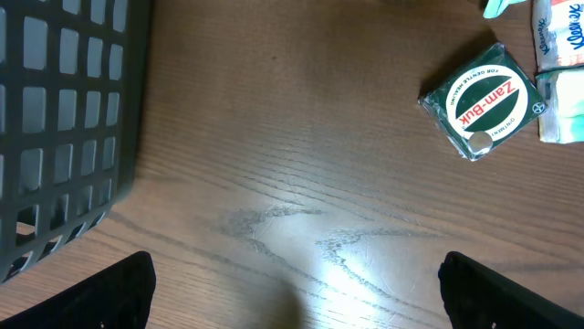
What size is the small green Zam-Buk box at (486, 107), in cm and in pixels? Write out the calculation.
True size ≈ 6.1 cm
Edge pixels: (459, 70), (508, 137)
Size in the image = √((508 - 459)² + (137 - 70)²) = 83 px
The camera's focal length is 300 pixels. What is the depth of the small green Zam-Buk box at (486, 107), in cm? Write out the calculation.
Distance from the camera = focal length × true size / size in the image = 300 × 6.1 / 83 = 22.0 cm
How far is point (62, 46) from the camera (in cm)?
17.5
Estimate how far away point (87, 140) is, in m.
0.214
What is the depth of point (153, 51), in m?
0.277
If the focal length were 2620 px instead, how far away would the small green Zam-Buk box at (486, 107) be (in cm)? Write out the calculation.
Distance from the camera = focal length × true size / size in the image = 2620 × 6.1 / 83 = 192.6 cm
